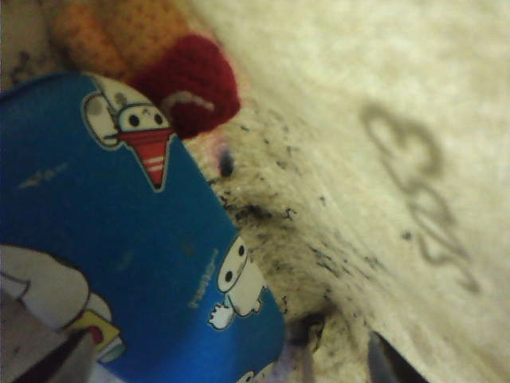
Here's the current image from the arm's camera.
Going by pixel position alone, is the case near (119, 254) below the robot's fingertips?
no
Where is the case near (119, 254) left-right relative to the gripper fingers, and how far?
left: 28 millimetres
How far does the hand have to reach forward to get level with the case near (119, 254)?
11 millimetres
